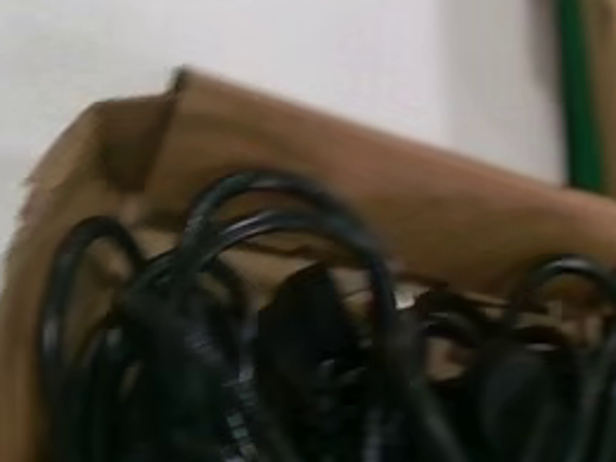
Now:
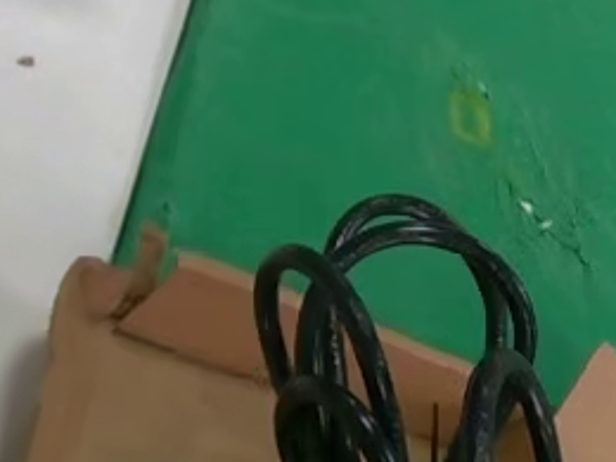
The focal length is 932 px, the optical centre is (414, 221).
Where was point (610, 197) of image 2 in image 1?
out of view
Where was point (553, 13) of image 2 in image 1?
out of view
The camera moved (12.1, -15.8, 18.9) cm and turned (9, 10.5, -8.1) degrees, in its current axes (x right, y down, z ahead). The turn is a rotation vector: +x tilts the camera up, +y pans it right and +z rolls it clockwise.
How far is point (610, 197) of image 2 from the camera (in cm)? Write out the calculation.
Same point in image 1: out of view, so can't triangulate
Depth: about 61.3 cm
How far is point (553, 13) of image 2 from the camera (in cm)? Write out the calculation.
Same point in image 1: out of view, so can't triangulate
Depth: about 68.3 cm
